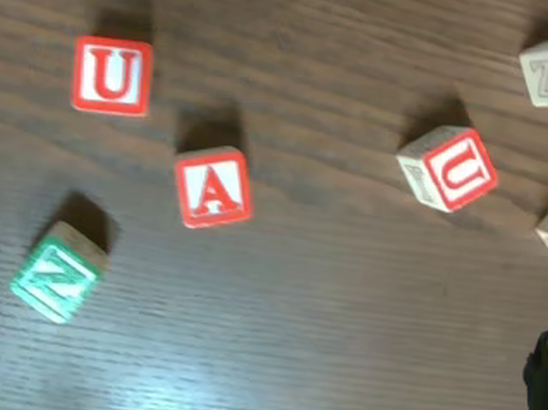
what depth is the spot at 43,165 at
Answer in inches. 10.0
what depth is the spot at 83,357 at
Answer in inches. 10.8
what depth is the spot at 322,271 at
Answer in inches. 11.4
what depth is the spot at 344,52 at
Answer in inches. 10.7
